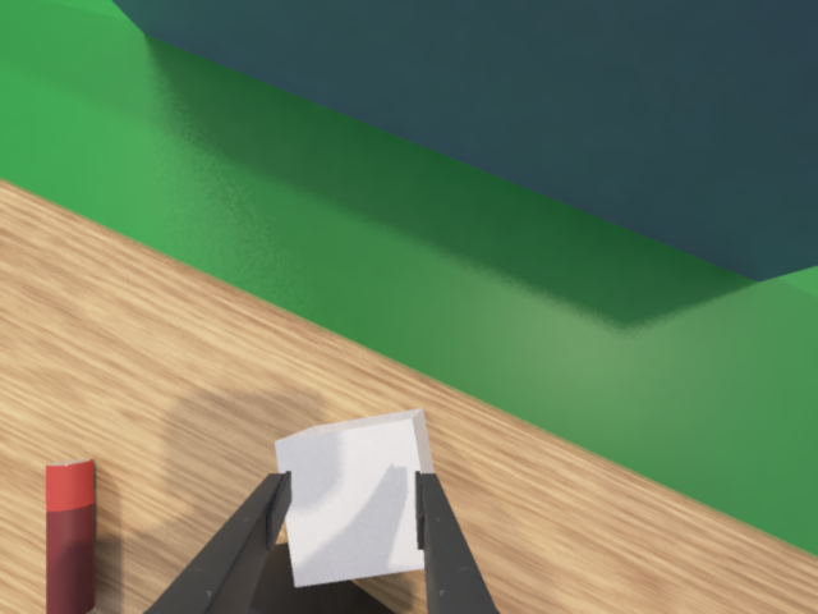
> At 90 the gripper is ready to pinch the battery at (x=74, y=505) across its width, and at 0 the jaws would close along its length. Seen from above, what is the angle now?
86°.
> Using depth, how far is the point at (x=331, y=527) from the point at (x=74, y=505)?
3.9 inches.
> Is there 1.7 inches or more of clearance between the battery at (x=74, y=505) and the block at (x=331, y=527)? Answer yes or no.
Yes.
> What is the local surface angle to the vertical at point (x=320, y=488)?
90°.
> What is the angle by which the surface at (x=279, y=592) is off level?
90°.
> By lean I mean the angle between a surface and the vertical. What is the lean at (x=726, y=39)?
0°.
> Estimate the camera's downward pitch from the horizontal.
82°.
